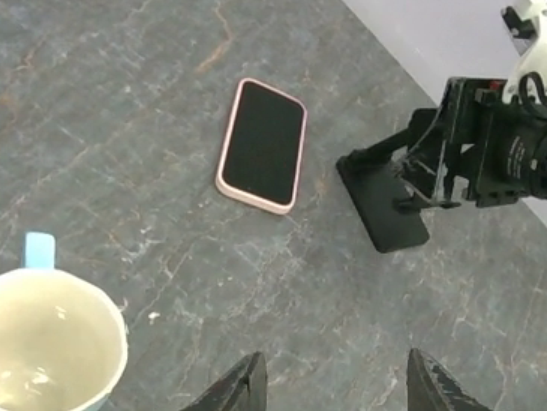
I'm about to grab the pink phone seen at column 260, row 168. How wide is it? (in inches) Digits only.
3.0
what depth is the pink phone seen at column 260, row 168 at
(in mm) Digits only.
552
